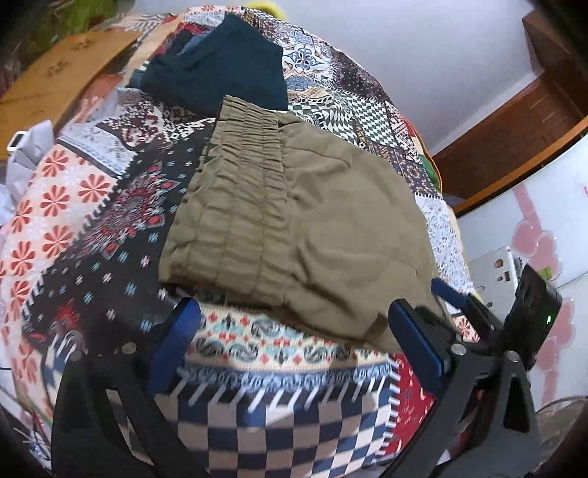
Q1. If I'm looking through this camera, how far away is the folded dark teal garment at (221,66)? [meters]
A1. About 0.300 m from the camera.

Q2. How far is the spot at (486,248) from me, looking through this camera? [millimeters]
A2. Roughly 1041 mm from the viewpoint.

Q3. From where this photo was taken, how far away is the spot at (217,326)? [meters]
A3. Around 0.100 m.

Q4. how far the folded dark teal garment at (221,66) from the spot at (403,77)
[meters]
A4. ~1.713 m

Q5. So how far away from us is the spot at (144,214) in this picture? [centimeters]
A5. 13.1 cm from the camera.

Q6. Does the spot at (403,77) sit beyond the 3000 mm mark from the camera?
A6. no

